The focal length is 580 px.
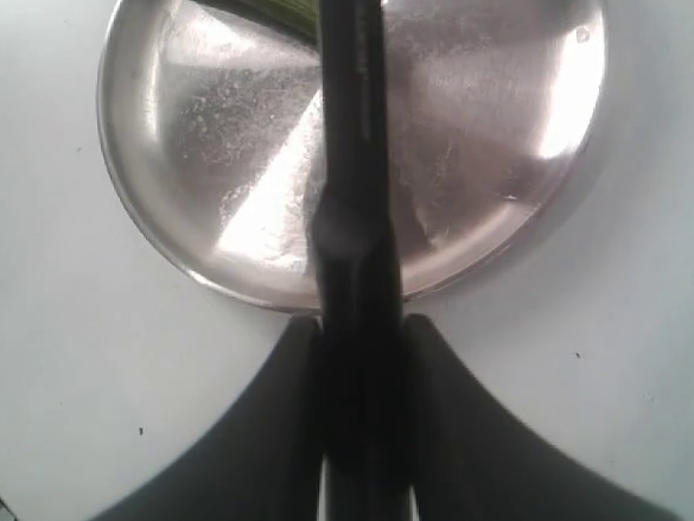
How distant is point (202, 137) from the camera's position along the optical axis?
319 mm

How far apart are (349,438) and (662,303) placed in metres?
0.201

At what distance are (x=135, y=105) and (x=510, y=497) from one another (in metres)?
0.320

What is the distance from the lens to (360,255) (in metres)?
0.105

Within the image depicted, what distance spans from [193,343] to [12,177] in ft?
0.528

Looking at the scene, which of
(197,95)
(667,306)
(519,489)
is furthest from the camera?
(197,95)

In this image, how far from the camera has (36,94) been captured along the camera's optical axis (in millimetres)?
361

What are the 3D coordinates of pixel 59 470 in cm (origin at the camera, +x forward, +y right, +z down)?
(30.2, -14.4, 10.5)

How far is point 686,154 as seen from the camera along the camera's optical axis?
0.267m

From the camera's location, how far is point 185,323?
30.3 cm

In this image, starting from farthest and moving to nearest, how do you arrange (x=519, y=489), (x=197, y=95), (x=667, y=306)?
1. (x=197, y=95)
2. (x=667, y=306)
3. (x=519, y=489)

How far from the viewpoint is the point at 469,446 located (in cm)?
7.4

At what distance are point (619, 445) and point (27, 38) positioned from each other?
405 millimetres

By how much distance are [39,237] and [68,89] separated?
0.307 feet

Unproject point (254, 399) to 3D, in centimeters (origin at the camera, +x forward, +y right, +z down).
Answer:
(8.9, -1.4, 2.1)

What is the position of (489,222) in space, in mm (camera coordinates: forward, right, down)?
(276, 67, -18)

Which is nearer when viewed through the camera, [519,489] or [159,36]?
[519,489]

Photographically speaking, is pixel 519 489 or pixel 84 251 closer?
pixel 519 489

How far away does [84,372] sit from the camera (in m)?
0.310

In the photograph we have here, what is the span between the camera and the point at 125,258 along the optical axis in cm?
32.0

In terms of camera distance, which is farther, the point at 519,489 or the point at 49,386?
the point at 49,386

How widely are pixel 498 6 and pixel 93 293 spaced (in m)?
0.264

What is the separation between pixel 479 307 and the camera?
27.2 cm
